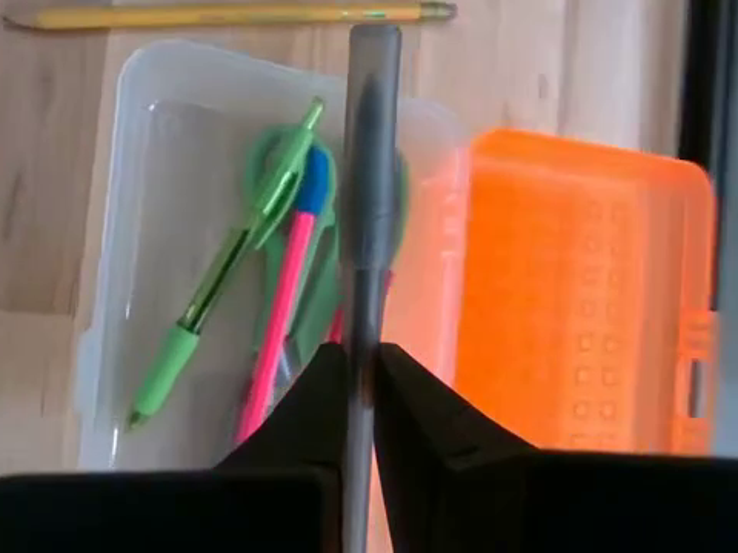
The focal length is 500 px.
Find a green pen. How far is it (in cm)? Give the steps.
Pixel: (245, 238)
Edge pixels: (138, 423), (320, 116)
Span in the image = √((320 − 138)² + (423 − 116)²) = 357 px
Physical span ≈ 13.2 cm
Depth = focal length × physical span ÷ span in the image = 500 × 13.2 ÷ 357 = 18.5 cm
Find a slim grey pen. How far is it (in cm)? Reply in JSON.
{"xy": [371, 198], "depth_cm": 8.9}
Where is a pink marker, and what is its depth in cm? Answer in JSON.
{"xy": [309, 200], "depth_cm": 18.9}
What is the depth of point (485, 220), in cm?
23.8
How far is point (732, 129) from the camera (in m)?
0.29
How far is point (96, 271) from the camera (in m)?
0.18
